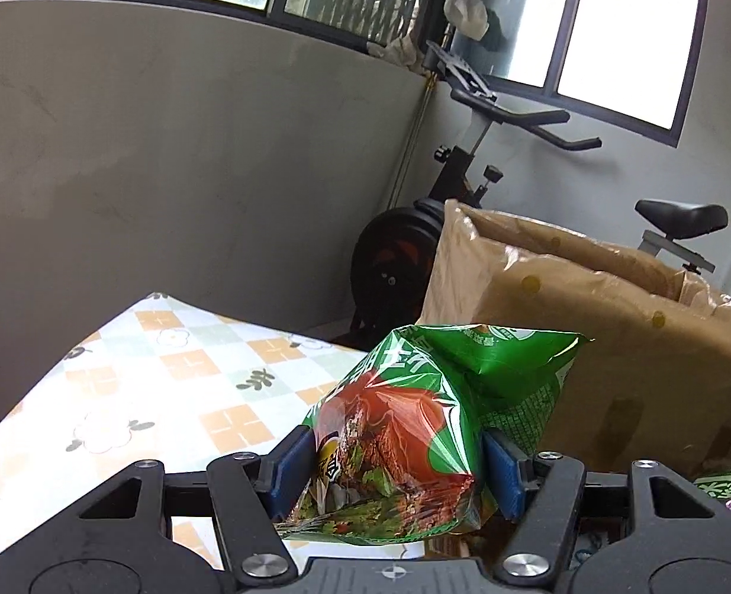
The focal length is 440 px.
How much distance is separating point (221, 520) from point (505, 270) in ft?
0.64

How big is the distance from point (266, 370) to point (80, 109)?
774 millimetres

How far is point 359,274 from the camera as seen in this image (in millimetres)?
1481

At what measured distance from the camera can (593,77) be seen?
1.25m

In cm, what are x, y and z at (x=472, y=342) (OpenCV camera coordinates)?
(3.2, 1.3, 13.1)

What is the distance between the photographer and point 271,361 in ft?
1.62

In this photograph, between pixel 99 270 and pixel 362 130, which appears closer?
pixel 99 270

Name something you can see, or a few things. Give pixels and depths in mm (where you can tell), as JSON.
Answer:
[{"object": "green snack bag", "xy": [404, 434], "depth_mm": 114}, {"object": "windows", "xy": [611, 19]}]

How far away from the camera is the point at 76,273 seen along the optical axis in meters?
0.91

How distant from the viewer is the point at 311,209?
1.39 meters

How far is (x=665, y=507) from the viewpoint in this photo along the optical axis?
2.79 inches

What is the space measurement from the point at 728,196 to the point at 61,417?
57.51 inches

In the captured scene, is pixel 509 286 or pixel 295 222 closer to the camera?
pixel 509 286

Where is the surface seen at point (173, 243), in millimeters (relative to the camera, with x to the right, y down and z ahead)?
(-506, -145, 1086)

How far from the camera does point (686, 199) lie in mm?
996

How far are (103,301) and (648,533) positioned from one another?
3.895 feet

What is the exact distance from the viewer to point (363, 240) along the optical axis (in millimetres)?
1453

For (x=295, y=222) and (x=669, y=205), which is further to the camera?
(x=295, y=222)
